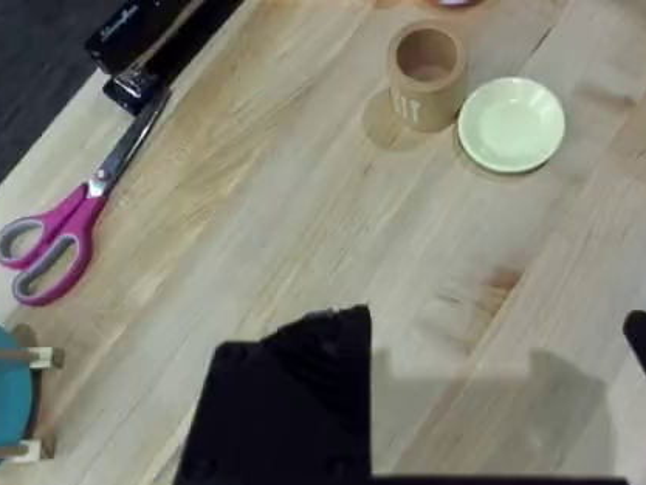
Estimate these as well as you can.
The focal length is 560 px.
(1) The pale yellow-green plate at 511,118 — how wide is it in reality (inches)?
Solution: That'd be about 3.1 in.
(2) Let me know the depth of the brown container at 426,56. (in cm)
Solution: 42.7 cm.
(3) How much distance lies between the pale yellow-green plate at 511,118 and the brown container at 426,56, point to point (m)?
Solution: 0.081 m or so.
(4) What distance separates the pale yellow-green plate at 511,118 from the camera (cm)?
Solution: About 43.7 cm.
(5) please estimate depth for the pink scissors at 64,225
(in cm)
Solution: Somewhere near 45.2 cm.
